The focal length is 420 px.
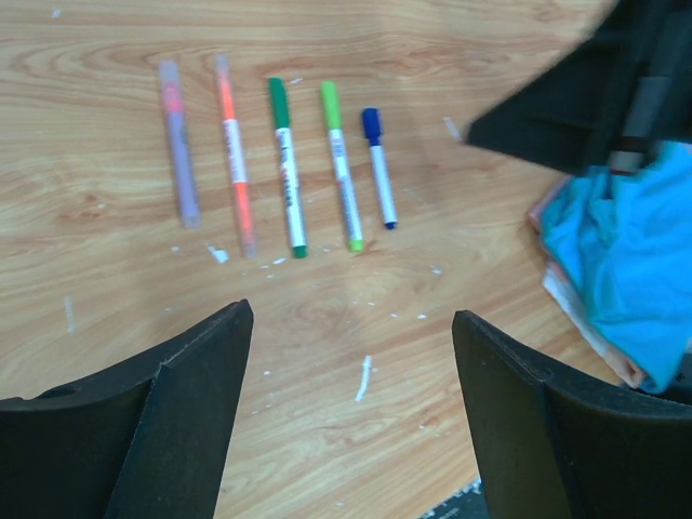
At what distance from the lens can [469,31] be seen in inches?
17.60

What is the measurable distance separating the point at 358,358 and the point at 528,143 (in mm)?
185

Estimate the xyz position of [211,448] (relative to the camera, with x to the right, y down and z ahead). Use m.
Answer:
(-0.038, 0.049, 0.111)

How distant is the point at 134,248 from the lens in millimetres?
267

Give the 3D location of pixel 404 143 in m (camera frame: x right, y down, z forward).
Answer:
(0.047, -0.107, 0.377)

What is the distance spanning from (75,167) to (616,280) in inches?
18.37

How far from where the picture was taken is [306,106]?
34.2cm

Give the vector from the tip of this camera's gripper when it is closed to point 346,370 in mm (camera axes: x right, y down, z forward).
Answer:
(-4, 60, 161)

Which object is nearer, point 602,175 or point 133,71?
point 133,71

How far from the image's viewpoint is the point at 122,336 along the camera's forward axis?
254mm

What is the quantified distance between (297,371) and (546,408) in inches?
9.29

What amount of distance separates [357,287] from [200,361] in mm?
228

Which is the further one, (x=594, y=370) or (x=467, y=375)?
(x=594, y=370)

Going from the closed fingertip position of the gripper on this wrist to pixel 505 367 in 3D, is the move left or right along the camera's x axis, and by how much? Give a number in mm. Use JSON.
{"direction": "right", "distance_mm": 36}

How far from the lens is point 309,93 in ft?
1.137

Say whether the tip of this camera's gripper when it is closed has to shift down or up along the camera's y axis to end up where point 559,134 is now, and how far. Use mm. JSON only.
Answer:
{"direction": "up", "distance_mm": 88}

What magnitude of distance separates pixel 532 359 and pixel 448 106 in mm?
363

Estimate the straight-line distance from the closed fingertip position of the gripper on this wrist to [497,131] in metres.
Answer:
0.162

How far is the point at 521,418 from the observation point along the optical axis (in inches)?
3.42

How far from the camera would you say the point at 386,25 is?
398mm

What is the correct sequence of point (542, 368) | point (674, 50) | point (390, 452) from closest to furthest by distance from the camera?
point (542, 368) < point (674, 50) < point (390, 452)

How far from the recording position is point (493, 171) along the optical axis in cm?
41.7

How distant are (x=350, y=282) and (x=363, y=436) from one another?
113mm

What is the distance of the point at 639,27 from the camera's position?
184 mm

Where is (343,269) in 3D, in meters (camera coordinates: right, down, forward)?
(-0.007, 0.005, 0.325)

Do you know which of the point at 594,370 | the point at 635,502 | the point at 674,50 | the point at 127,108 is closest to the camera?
the point at 635,502

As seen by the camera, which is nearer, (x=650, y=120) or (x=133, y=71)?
(x=650, y=120)
